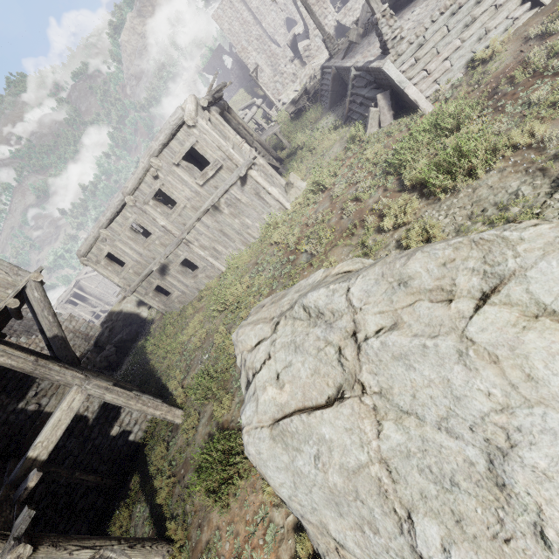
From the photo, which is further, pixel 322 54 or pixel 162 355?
pixel 322 54

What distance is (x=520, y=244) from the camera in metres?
2.45

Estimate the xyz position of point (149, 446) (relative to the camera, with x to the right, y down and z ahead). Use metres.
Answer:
(-4.30, 5.55, 9.27)

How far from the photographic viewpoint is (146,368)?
45.8 ft

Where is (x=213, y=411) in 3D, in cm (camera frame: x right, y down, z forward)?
(-184, 369, 779)

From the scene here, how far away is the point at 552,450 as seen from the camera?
204cm

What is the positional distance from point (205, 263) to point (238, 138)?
6053 mm

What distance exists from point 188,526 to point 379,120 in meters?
13.8

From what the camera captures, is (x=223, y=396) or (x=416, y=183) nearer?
(x=416, y=183)

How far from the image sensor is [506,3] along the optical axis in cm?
831

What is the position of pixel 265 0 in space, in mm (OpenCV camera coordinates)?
(-2018, -41591, 41656)

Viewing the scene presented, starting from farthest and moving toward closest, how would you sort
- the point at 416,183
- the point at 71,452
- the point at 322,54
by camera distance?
1. the point at 322,54
2. the point at 71,452
3. the point at 416,183

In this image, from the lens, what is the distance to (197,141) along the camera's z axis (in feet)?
35.4

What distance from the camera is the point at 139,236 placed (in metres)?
13.4

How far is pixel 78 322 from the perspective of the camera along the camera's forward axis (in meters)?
24.2

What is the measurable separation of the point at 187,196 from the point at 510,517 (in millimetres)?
12692

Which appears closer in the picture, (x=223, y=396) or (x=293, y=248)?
(x=223, y=396)

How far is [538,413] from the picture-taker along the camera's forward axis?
7.01ft

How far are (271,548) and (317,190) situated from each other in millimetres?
10533

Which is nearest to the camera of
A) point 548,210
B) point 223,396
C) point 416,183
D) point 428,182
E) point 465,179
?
point 548,210

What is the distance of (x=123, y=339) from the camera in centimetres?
1891

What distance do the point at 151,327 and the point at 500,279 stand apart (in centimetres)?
1837

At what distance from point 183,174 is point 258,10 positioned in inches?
1860
